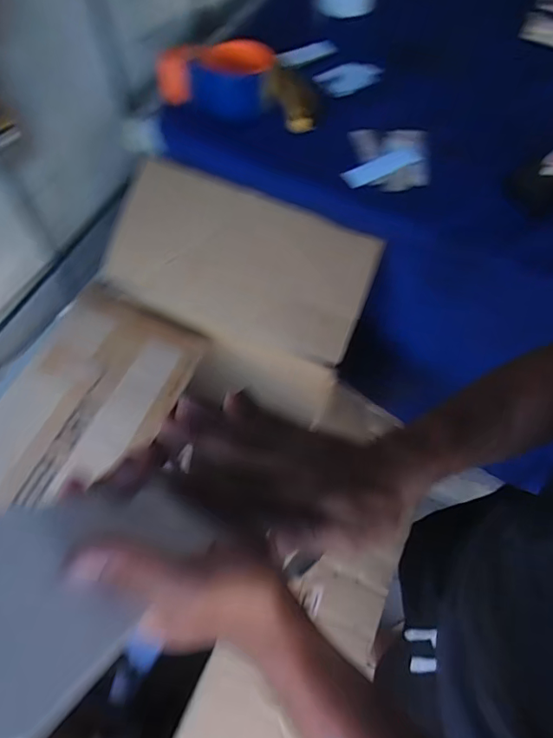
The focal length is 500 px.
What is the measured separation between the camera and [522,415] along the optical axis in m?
0.390

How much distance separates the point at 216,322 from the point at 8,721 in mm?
550

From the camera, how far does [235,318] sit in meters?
0.691

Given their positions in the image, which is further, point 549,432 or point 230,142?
point 230,142

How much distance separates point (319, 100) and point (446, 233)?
0.277 m

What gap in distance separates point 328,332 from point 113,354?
11.08 inches

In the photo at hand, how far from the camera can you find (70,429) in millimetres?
638

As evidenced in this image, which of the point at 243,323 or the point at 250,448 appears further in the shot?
the point at 243,323

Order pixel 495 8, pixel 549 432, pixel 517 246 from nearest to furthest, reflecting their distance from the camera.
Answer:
pixel 549 432 → pixel 517 246 → pixel 495 8

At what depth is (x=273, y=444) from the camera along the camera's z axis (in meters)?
0.346

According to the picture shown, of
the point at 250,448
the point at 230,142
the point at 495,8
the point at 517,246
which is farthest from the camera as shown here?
the point at 495,8

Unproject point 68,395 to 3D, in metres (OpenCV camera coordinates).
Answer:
(-0.252, 0.032, 0.642)

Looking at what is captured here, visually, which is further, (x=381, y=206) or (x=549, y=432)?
(x=381, y=206)

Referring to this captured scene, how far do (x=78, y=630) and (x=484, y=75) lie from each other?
35.84 inches

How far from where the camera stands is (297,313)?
0.680 meters

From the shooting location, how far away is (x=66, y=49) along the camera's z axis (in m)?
0.596

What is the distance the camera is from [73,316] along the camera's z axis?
67.0cm

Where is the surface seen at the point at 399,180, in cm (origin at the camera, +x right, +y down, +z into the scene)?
(16.0, -24.3, 63.1)

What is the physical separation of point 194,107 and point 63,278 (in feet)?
0.998

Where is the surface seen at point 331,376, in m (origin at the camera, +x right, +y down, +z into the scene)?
(0.075, 0.009, 0.653)

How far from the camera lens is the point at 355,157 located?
2.197ft

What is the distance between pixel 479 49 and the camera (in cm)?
76.8

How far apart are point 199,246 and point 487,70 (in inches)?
21.73
